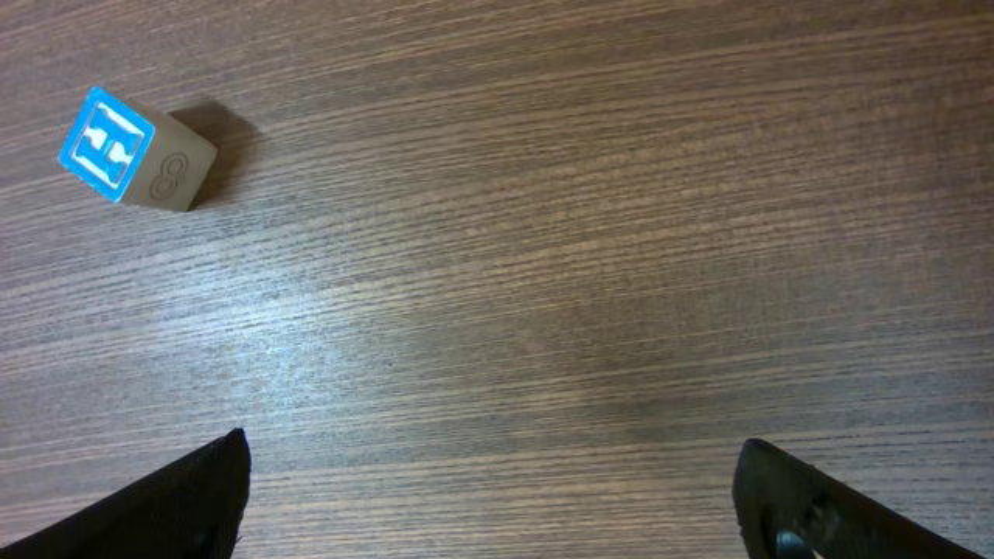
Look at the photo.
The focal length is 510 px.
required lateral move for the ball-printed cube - left
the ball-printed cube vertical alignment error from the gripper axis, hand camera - 3.8 cm up
